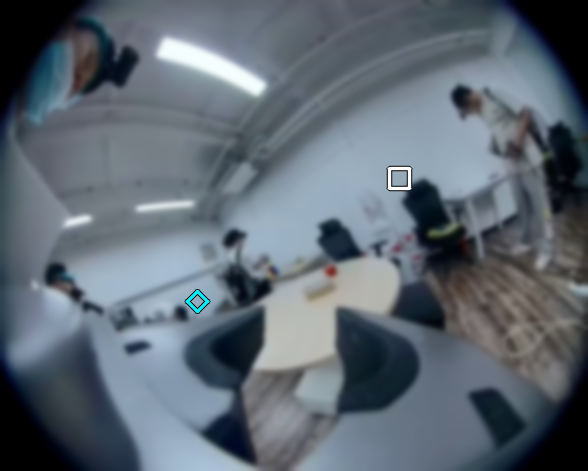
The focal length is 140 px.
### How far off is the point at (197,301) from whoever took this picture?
About 3.27 metres from the camera.

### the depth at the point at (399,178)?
That's 1.69 metres.

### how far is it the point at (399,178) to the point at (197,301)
Looks like 5.29 metres.

